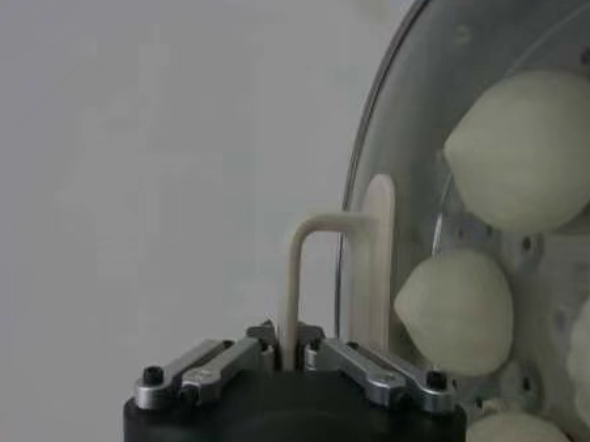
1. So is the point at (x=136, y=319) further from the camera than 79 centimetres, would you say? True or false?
False.
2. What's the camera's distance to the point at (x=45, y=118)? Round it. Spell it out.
Forty-four centimetres.
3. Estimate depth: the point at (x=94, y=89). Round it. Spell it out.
Forty-five centimetres.
